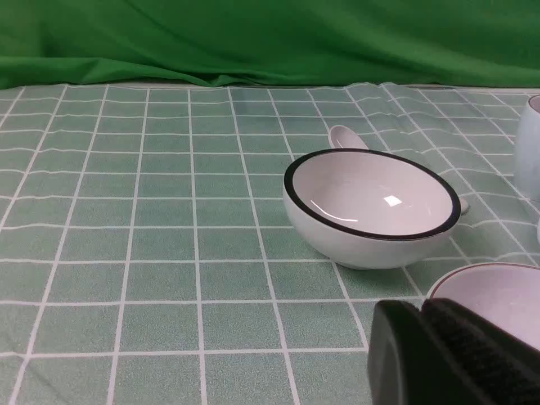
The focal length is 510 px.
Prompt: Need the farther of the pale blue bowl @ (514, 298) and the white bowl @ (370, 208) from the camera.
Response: the white bowl

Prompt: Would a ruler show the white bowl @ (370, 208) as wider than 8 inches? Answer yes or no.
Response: no

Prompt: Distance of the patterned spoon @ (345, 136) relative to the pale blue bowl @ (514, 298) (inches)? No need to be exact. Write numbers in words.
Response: nine inches

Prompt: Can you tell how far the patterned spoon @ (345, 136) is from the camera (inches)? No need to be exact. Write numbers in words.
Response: nineteen inches

